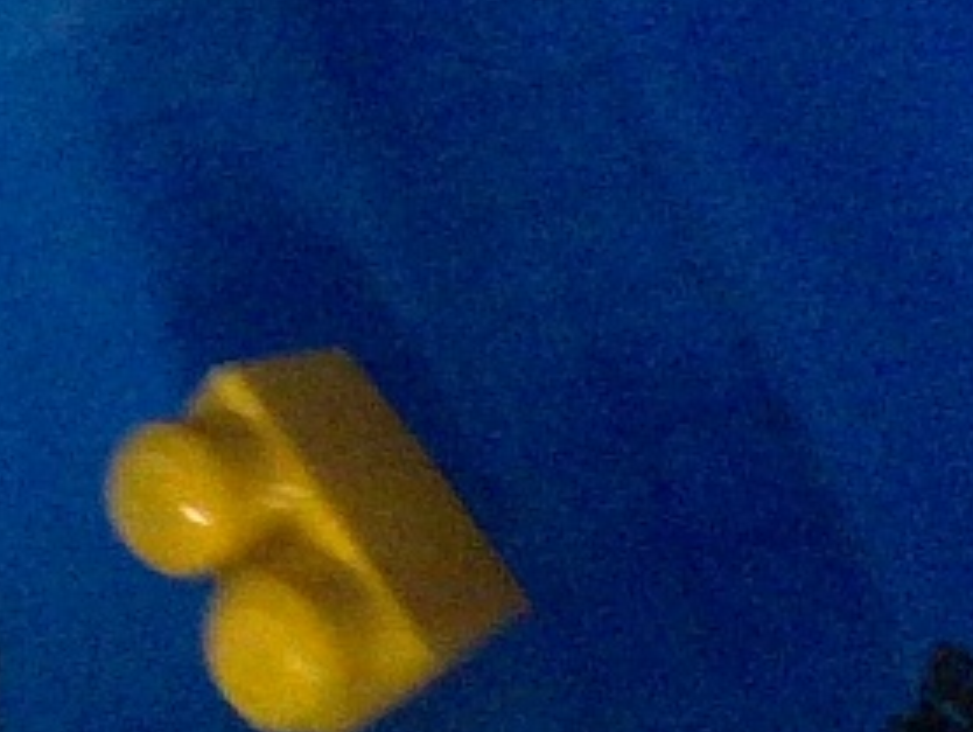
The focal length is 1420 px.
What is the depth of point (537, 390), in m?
0.292
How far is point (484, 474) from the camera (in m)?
0.295
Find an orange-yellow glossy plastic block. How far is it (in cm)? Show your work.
Position in the image: (288, 492)
Opposite edges: (198, 392), (411, 696)
Span in pixels = sqrt((411 - 198)**2 + (696 - 392)**2) = 371 px
Physical span ~ 7.3 cm
Distance = focal length * physical span / span in pixels = 1420 * 7.3 / 371 = 27.9 cm
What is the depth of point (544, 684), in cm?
26.7
